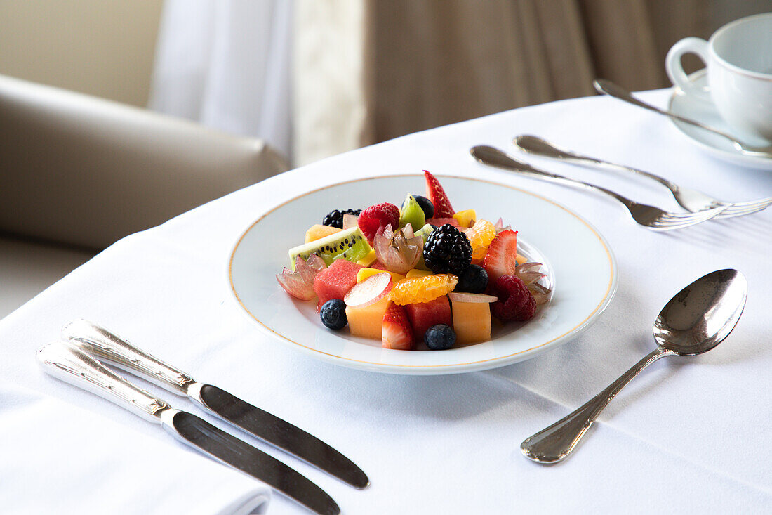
Operator: How long is the fork seen at (634, 207) please?
A) 315 millimetres
B) 541 millimetres
C) 184 millimetres
Robot: C) 184 millimetres
Operator: Farther one, the kiwi slice seen at (334, 247) or the silver cutlery seen at (215, 400)?
A) the kiwi slice
B) the silver cutlery
Robot: A) the kiwi slice
Operator: The kiwi slice seen at (334, 247) — real length?
A) 51 millimetres
B) 113 millimetres
C) 76 millimetres
D) 34 millimetres
Robot: A) 51 millimetres
Operator: Looking at this picture, how long is the silver cutlery seen at (215, 400)?
A) 593 millimetres
B) 330 millimetres
C) 184 millimetres
Robot: C) 184 millimetres
